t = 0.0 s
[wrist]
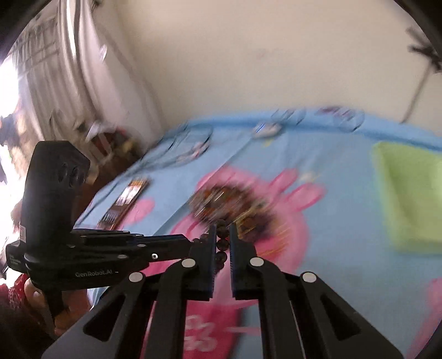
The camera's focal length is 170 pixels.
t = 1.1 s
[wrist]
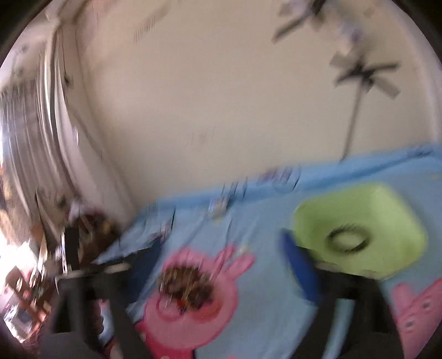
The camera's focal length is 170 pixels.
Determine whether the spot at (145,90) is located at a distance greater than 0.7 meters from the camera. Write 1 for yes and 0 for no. 0
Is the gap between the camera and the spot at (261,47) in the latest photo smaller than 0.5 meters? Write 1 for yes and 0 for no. 1
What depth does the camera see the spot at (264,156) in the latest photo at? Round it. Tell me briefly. Roughly 0.45 meters from the viewpoint.
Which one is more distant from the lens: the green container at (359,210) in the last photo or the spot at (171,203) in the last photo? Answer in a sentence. The spot at (171,203) in the last photo is further away.
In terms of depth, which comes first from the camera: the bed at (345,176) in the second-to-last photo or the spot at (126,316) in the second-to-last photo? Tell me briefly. That's the spot at (126,316) in the second-to-last photo.
